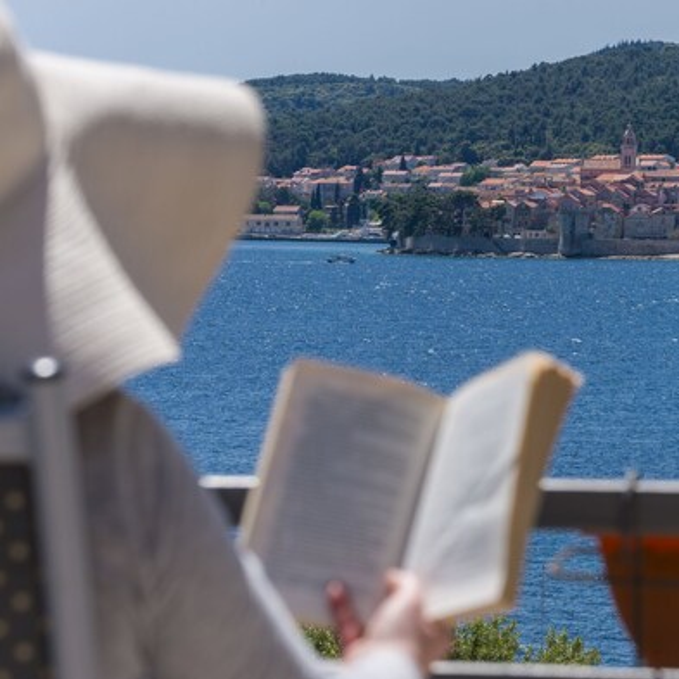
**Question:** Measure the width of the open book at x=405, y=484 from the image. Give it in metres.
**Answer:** 0.22

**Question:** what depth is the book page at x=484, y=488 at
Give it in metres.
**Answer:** 2.09

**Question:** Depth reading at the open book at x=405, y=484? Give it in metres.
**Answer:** 2.09

